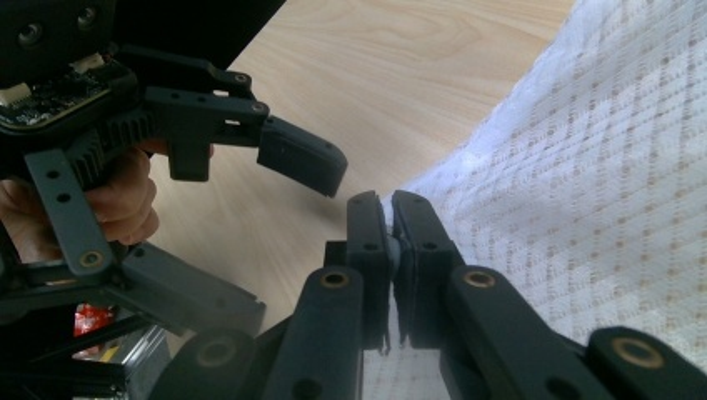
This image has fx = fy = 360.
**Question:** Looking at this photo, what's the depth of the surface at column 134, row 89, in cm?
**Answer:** 13.6

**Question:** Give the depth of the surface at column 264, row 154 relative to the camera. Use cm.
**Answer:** 17.4

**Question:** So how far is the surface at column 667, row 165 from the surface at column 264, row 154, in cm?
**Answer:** 15.4

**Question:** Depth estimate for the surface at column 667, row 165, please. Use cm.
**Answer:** 11.0

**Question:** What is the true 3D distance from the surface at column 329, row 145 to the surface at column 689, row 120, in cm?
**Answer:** 13.2

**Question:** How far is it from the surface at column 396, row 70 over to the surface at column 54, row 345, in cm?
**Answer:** 146.1

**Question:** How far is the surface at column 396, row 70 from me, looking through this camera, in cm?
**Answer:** 22.0

